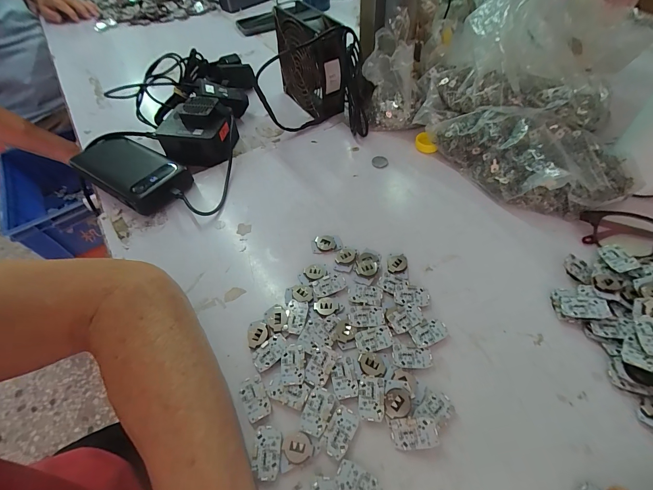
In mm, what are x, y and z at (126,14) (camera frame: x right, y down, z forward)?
(-515, -593, 793)

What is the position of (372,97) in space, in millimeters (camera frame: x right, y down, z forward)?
(61, -196, 411)

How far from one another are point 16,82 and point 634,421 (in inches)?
49.22

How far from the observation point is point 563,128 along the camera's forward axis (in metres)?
0.323

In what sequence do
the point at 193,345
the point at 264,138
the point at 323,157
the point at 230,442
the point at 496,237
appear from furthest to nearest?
the point at 264,138
the point at 323,157
the point at 496,237
the point at 193,345
the point at 230,442

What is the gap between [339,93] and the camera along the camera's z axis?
43.1cm

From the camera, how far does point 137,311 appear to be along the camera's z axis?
0.209 metres

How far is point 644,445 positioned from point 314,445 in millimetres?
210

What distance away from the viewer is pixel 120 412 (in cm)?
18.9

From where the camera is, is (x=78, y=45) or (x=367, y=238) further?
(x=78, y=45)

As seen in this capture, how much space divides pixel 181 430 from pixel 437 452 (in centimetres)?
16.0

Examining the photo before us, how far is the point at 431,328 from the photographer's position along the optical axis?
245mm

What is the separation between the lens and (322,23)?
390 millimetres

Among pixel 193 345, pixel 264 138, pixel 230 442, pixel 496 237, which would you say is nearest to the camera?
pixel 230 442

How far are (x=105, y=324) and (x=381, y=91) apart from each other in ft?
1.270

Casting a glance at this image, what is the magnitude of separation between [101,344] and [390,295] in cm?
21.3

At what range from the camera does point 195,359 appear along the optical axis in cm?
20.5

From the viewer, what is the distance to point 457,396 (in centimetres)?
21.9

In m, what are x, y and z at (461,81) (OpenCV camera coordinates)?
(0.161, -0.194, 0.366)

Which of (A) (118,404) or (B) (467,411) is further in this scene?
(B) (467,411)

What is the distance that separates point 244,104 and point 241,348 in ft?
1.196

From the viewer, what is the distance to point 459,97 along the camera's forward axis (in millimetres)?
363

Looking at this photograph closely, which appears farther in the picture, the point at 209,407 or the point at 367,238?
the point at 367,238
